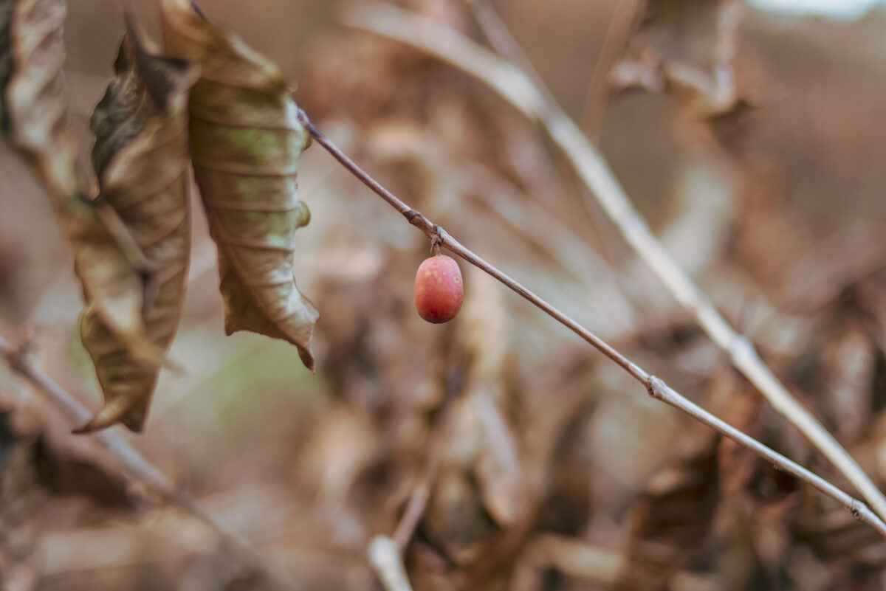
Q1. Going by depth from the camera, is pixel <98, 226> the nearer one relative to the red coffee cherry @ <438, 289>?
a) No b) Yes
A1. b

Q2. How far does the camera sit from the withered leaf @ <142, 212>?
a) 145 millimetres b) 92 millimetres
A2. a

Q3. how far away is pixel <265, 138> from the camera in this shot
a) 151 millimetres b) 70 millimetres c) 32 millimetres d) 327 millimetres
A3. a

